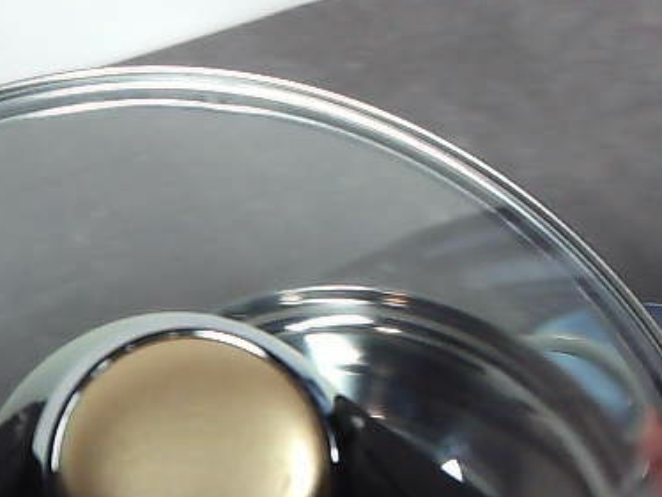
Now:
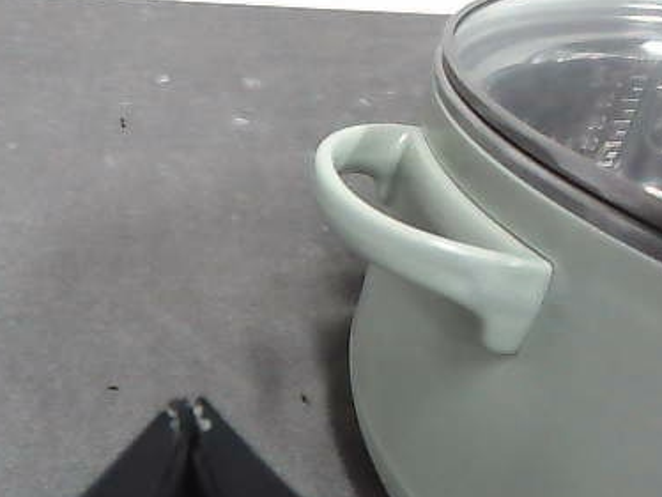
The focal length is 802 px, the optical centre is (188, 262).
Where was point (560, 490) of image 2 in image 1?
out of view
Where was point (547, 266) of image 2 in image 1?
out of view
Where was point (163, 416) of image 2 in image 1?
on the gripper
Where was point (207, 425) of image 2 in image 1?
on the gripper
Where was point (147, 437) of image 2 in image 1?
on the gripper
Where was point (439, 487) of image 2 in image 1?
out of view
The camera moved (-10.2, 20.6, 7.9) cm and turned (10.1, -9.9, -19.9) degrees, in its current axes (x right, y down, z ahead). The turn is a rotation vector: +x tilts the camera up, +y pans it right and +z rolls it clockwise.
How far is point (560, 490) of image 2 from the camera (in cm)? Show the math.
Same point in image 1: out of view, so can't triangulate
Depth ≈ 18.5 cm
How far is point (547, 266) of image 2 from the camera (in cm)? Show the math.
Same point in image 1: out of view, so can't triangulate
Depth ≈ 17.3 cm
